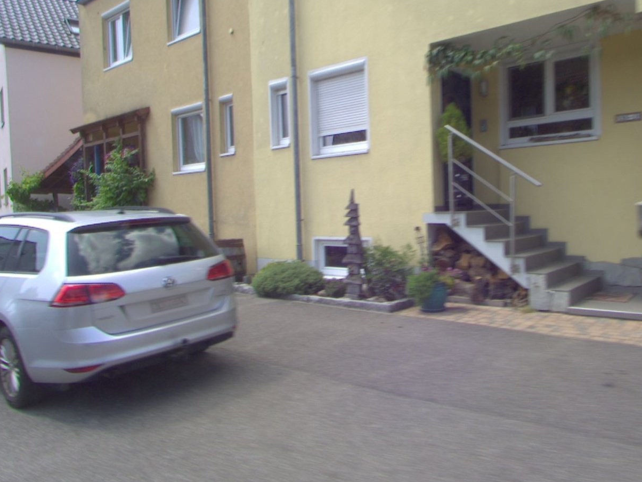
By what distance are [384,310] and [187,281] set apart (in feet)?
10.1

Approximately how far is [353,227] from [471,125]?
276cm

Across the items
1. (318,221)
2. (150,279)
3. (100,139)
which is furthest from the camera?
(100,139)

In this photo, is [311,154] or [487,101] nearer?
[487,101]

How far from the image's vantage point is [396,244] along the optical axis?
7.77 metres

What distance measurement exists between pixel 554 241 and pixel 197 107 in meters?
7.50

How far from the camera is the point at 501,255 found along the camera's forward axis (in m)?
6.63

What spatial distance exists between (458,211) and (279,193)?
3.52m

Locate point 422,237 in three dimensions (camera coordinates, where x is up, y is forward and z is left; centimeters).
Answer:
(6, 744, -146)

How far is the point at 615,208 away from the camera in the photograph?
22.6 feet

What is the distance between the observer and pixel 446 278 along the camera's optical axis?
6704 mm

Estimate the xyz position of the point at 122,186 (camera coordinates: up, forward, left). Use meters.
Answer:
(1.20, 12.22, 4.48)

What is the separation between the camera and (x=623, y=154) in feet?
22.2

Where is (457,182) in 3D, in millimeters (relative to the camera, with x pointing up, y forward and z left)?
(779, 7042, -1886)

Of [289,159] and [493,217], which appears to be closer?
[493,217]

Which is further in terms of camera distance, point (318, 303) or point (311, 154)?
point (311, 154)

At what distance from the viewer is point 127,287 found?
4005 mm

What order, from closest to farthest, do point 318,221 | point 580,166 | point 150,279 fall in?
point 150,279, point 580,166, point 318,221

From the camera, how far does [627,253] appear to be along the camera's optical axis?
6817mm

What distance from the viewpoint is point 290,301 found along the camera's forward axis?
798 cm

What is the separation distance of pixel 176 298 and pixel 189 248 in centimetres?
50

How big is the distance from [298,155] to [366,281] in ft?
8.59

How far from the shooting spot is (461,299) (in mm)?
7082
